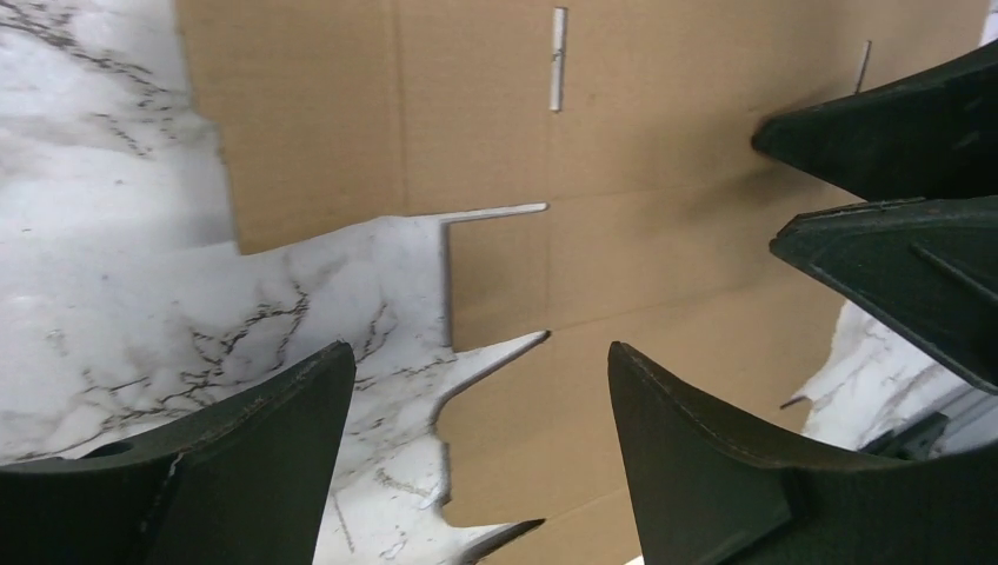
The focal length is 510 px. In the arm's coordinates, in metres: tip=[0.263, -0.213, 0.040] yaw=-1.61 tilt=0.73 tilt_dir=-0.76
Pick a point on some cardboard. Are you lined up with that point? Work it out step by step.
Cardboard: pixel (376, 99)
Where the gripper would land if lowered straight down: (440, 320)
Gap right in the image ≈ -0.017 m
Gap up in the image ≈ 0.069 m
Image right, in the arm's axes = (cos(yaw), sin(yaw)) = (cos(-1.61), sin(-1.61)) = (-0.039, -0.999)
Image up, in the arm's axes = (-sin(yaw), cos(yaw)) = (0.999, -0.039)
Move = gap right × image right + gap up × image up = -0.017 × (-0.039, -0.999) + 0.069 × (0.999, -0.039) = (0.070, 0.014) m
Goal = tip + move = (0.263, -0.213) + (0.070, 0.014) = (0.333, -0.199) m
Distance to move = √(0.070² + 0.014²) = 0.071 m
Lined up (within 0.02 m)? 0.071 ≥ 0.02, so no
